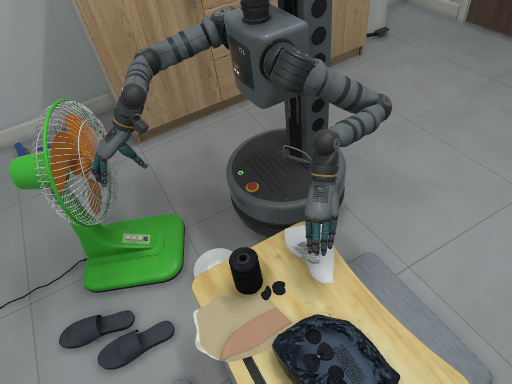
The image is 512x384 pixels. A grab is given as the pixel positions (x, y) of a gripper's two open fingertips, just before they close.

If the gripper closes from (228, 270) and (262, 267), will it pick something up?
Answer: Yes

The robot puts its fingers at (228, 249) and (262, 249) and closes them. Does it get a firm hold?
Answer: No

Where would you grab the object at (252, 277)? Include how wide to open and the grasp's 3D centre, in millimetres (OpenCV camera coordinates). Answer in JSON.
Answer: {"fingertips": [[227, 270], [262, 261]], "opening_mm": 90, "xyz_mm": [-27, 182, 901]}

